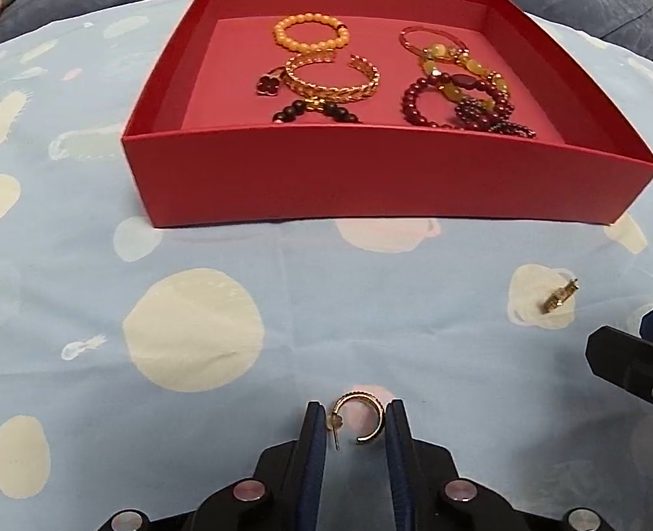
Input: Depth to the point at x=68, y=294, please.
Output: 14.7 centimeters
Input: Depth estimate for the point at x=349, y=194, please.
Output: 16.1 centimeters
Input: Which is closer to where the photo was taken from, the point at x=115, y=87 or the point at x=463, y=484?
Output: the point at x=463, y=484
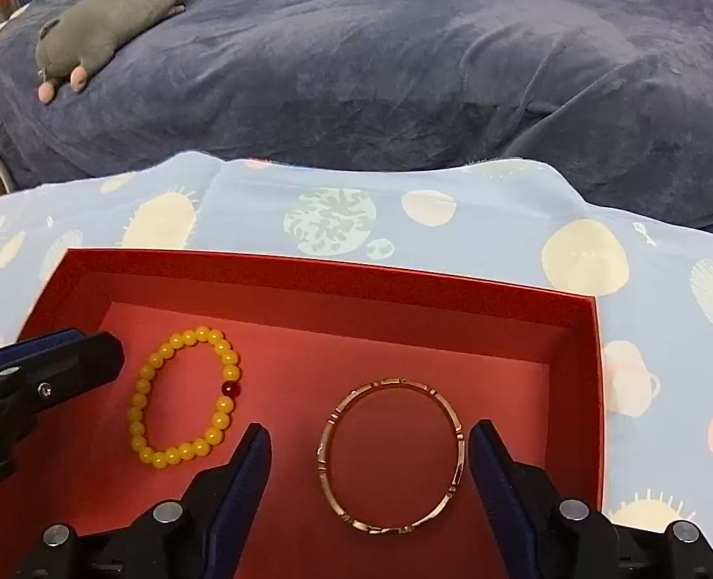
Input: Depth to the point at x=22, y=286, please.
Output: 24.0 centimeters
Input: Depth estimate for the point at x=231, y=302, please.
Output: 17.4 centimeters
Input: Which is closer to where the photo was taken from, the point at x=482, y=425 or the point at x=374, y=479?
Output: the point at x=482, y=425
